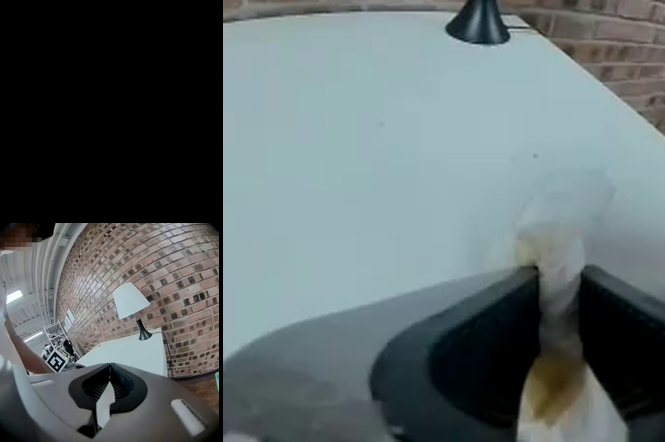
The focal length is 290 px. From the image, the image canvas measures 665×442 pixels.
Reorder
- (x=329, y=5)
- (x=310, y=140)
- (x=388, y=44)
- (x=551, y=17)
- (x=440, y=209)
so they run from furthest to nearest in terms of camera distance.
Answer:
(x=551, y=17)
(x=329, y=5)
(x=388, y=44)
(x=310, y=140)
(x=440, y=209)

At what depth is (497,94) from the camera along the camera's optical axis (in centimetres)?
26.8

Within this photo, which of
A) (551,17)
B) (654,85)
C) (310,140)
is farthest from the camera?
(654,85)

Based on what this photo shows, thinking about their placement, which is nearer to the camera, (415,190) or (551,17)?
(415,190)

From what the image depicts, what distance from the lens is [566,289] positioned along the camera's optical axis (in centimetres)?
10.6

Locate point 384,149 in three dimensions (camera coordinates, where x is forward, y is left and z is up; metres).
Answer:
(0.221, 0.046, 0.050)

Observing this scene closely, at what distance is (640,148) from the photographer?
0.224m

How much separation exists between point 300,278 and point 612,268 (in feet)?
0.575

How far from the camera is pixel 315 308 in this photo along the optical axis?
0.158m

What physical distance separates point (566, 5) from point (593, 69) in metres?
0.217

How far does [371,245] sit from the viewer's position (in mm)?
178

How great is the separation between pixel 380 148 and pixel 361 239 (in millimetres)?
77

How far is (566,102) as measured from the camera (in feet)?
0.871

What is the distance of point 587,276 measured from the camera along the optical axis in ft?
0.328

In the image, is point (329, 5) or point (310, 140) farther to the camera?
point (329, 5)

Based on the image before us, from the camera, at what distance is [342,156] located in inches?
8.54

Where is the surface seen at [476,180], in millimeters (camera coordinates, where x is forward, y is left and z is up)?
(205, -22, 27)

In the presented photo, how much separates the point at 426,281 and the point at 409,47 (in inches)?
11.49

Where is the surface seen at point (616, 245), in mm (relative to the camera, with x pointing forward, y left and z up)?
(170, -108, -22)

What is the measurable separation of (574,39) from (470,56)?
37.0cm

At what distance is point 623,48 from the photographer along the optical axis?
549mm

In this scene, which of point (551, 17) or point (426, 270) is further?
point (551, 17)

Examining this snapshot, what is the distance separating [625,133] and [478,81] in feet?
0.546
